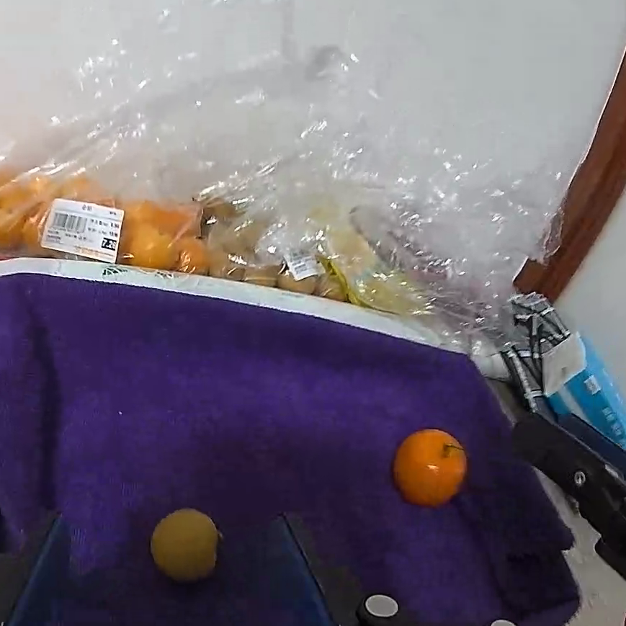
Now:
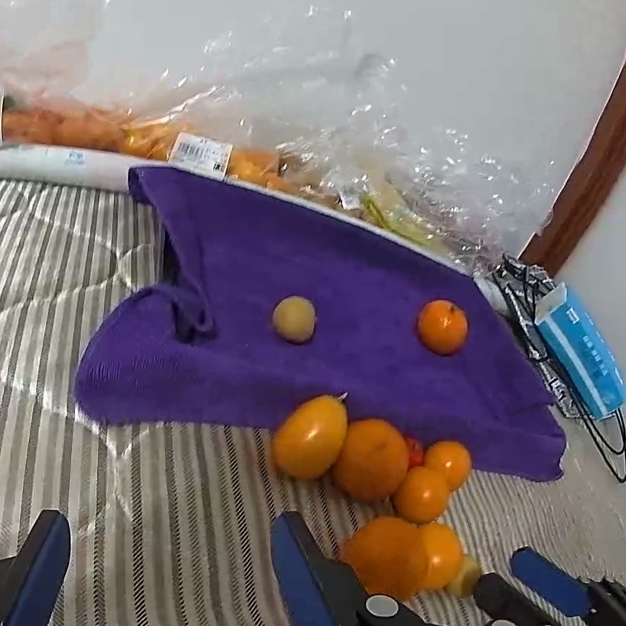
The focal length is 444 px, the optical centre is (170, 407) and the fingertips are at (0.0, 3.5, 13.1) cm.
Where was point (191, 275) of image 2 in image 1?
[11, 511]
